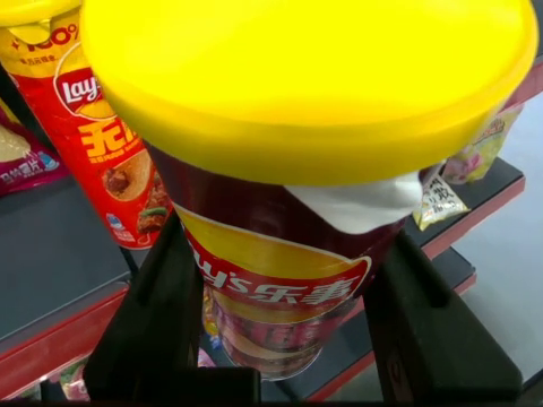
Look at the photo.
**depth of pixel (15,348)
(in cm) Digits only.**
26.1

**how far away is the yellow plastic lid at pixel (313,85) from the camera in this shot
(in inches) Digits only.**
1.8

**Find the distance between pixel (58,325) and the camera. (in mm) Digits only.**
272

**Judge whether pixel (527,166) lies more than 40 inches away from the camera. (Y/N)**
Y

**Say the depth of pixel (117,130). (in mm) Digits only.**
225

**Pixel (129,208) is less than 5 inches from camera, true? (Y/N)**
N

